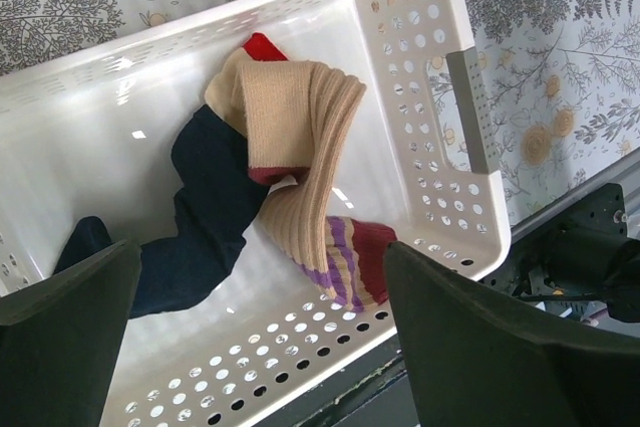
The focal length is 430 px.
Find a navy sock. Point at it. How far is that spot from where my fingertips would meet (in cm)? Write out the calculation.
Where the fingertips would meet: pixel (262, 247), depth ≈ 14.9 cm
Navy sock: pixel (188, 260), depth ≈ 23.9 cm
Forward = object depth - fingertip depth = 23.9 - 14.9 = 9.0 cm
Right of the fingertips ≈ -4.3 cm
Down from the fingertips ≈ 1.9 cm
Straight-line distance = √(forward² + right² + down²) = √(9.0² + (-4.3)² + 1.9²) = 10.2 cm
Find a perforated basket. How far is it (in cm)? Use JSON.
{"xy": [34, 150], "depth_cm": 24.7}
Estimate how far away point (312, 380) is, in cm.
24.7
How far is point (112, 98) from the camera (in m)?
0.259
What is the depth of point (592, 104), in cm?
42.5
